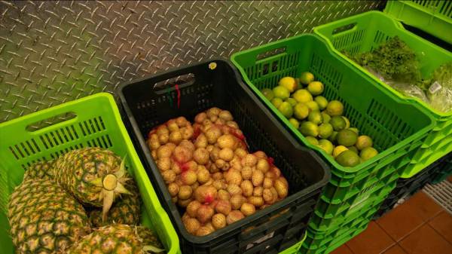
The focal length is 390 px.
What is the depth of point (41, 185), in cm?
93.2
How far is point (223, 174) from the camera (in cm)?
103.7
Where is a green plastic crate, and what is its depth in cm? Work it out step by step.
Pixel: (356, 107)
Endpoints: (267, 44), (398, 170)
Size in the image = sqrt((398 - 267)**2 + (170 - 44)**2) = 182 px
Physical size ~ 51.7 cm
Depth = focal length * physical size / size in the image = 390 * 51.7 / 182 = 110.8 cm
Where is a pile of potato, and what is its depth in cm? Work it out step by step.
Pixel: (214, 171)
Endpoints: (157, 127), (264, 207)
Size in the image = sqrt((264 - 157)**2 + (207 - 127)**2) = 134 px
Physical size ~ 34.4 cm
Depth = focal length * physical size / size in the image = 390 * 34.4 / 134 = 100.1 cm
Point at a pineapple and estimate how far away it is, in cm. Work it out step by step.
Pixel: (92, 176)
Endpoints: (55, 162), (130, 193)
Size in the image = sqrt((130 - 55)**2 + (193 - 162)**2) = 81 px
Physical size ~ 18.8 cm
Depth = focal length * physical size / size in the image = 390 * 18.8 / 81 = 90.5 cm
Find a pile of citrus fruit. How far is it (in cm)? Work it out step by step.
Pixel: (319, 119)
Endpoints: (279, 81), (366, 160)
Size in the image = sqrt((366 - 279)**2 + (160 - 81)**2) = 118 px
Physical size ~ 34.6 cm
Depth = focal length * physical size / size in the image = 390 * 34.6 / 118 = 114.4 cm
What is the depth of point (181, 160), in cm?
103.0
